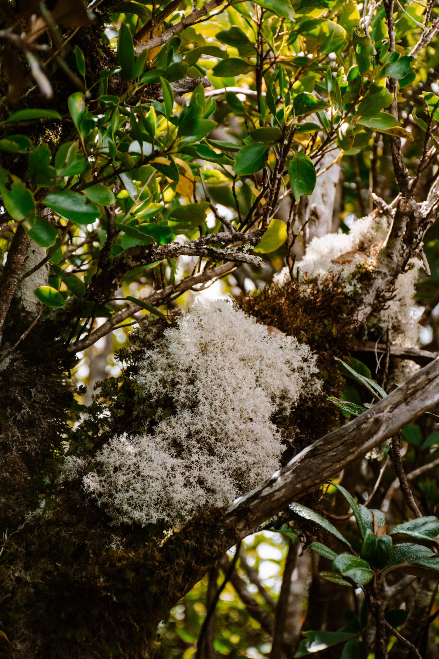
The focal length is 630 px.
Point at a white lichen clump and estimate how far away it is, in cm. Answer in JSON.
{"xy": [206, 417], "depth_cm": 69.1}
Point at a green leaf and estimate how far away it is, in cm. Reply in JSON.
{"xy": [318, 521], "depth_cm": 64.4}
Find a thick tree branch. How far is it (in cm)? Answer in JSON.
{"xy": [153, 302], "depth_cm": 83.0}
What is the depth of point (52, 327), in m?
0.744
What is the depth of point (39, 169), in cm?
51.4
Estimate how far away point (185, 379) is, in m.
0.709
